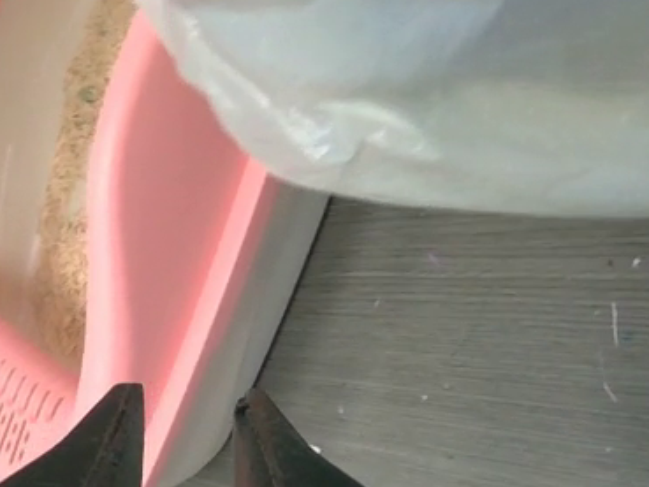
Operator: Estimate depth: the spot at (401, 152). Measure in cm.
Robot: 18.3 centimetres.
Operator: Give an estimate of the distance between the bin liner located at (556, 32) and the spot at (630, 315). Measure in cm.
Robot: 19.5 centimetres.
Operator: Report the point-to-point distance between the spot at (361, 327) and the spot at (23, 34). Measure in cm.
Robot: 31.3 centimetres.
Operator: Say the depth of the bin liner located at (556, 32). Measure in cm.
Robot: 14.6 centimetres.
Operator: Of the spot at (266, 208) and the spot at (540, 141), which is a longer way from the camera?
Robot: The spot at (266, 208).
